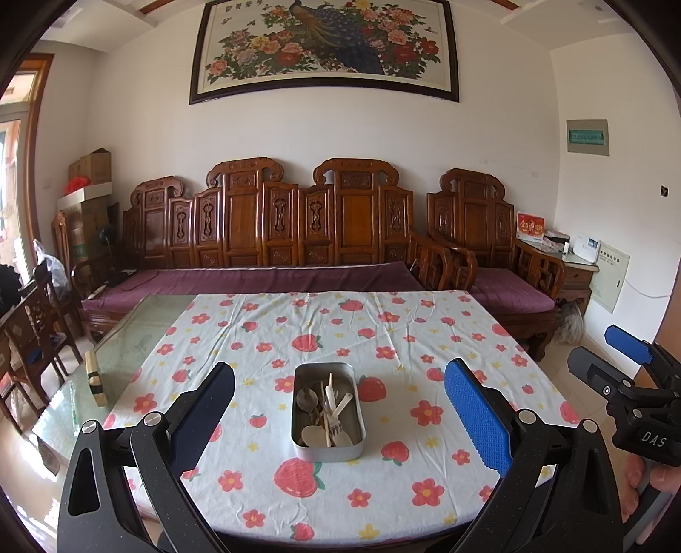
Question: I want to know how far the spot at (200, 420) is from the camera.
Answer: 3.0 in

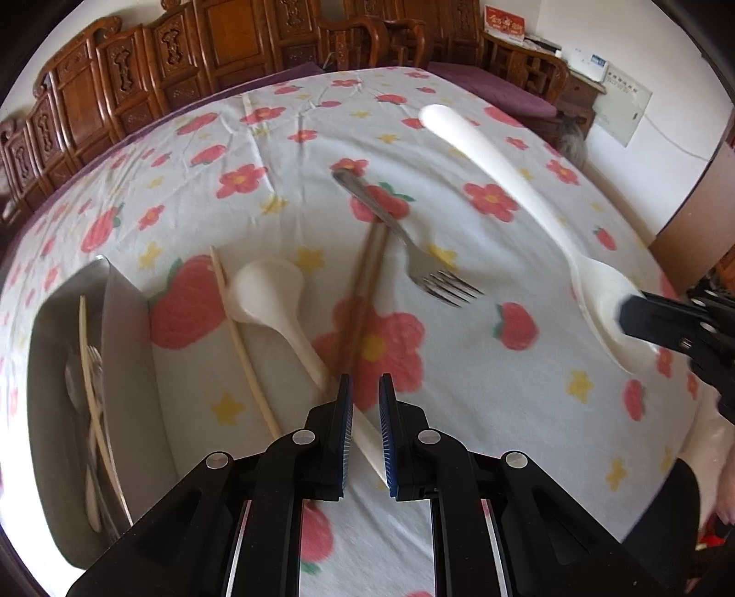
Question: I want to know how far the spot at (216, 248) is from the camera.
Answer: 7.8 in

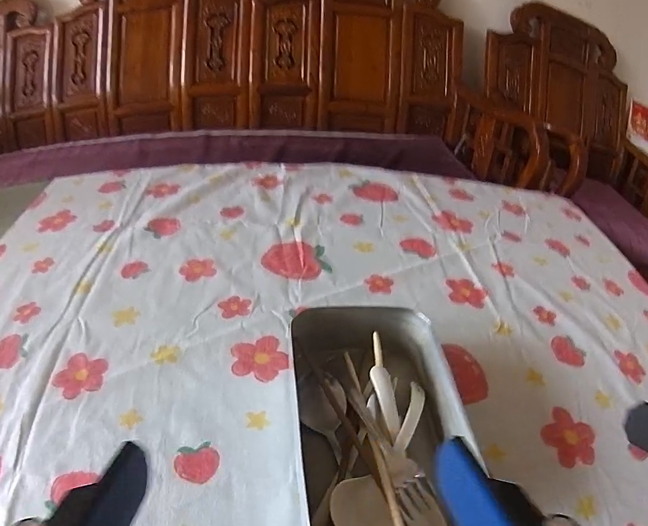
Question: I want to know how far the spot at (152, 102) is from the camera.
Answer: 48.1 in

